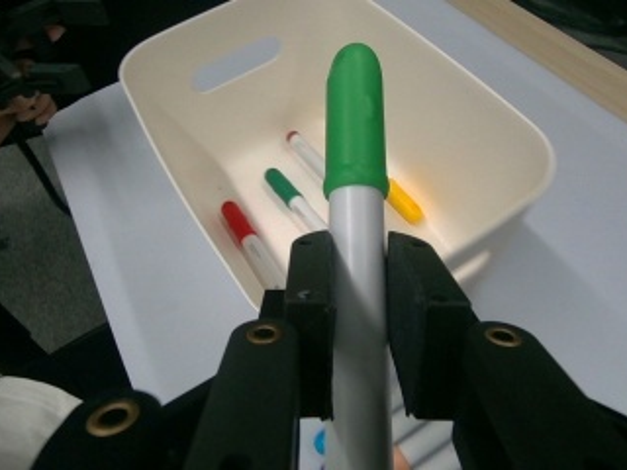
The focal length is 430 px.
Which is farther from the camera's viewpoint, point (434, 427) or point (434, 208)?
point (434, 208)

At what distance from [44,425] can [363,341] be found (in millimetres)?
433

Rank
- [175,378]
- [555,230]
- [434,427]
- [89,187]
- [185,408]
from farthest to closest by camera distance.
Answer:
1. [89,187]
2. [555,230]
3. [175,378]
4. [434,427]
5. [185,408]

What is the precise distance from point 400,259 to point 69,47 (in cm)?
55.9

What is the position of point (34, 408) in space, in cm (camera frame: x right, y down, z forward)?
(-26.6, 16.5, 40.4)

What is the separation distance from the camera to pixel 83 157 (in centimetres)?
46.3

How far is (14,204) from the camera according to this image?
1.38 metres

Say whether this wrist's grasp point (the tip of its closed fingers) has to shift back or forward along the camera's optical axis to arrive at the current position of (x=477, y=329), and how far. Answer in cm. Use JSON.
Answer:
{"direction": "back", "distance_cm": 4.1}

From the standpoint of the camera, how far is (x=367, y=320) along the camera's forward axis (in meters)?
0.09

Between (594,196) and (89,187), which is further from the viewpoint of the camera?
(89,187)

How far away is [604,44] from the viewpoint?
1.47m

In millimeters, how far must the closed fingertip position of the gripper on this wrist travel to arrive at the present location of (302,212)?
261

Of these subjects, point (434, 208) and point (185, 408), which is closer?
point (185, 408)

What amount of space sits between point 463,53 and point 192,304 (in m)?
0.40

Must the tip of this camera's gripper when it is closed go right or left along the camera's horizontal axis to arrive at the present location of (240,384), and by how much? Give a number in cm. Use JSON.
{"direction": "left", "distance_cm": 1.9}

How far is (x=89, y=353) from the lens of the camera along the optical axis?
0.47 m

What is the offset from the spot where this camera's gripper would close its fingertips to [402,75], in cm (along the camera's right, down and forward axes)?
(5.7, -12.5, 20.2)

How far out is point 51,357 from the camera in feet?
1.58

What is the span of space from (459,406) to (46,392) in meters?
0.47

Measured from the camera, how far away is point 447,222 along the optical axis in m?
0.35

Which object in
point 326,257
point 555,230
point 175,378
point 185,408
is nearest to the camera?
point 185,408

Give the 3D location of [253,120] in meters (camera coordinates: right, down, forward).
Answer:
(-0.056, -0.109, 0.404)

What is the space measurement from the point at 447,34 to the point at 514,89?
11.6 centimetres

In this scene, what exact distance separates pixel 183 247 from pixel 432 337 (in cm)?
34.7

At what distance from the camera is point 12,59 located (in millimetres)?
367

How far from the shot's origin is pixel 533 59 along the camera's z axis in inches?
18.51

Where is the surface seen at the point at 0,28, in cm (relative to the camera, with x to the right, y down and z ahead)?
(-26.8, -17.8, 36.4)
